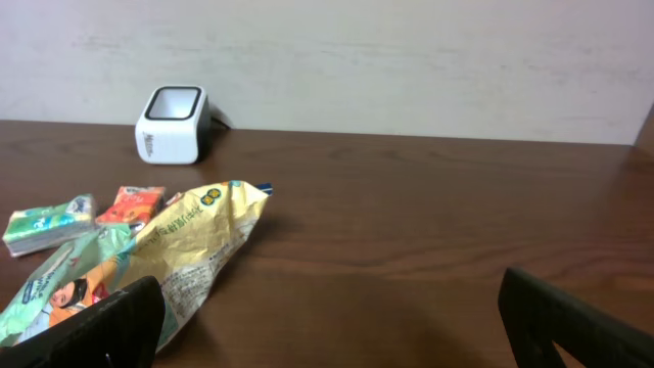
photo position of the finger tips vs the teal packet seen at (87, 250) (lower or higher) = lower
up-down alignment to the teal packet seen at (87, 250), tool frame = down 98 millimeters
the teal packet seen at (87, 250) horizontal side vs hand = left
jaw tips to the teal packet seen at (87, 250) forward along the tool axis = 157 millimeters
